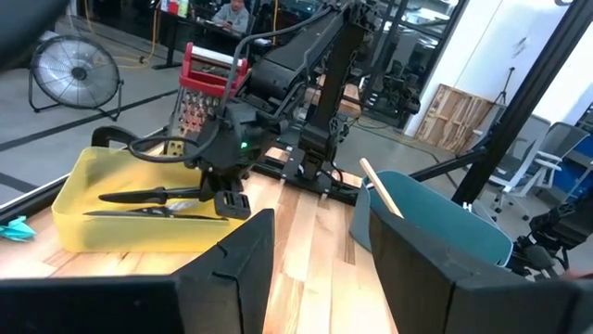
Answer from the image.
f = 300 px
[request] left/right distance from the fingertips to the yellow tray near (x=102, y=218)
Tell me briefly.
[reply] About 26.1 centimetres left.
[request] Robot self-check: advance 16 centimetres in gripper direction; still short of the yellow tray near (x=102, y=218)? Return a boolean.
[reply] true
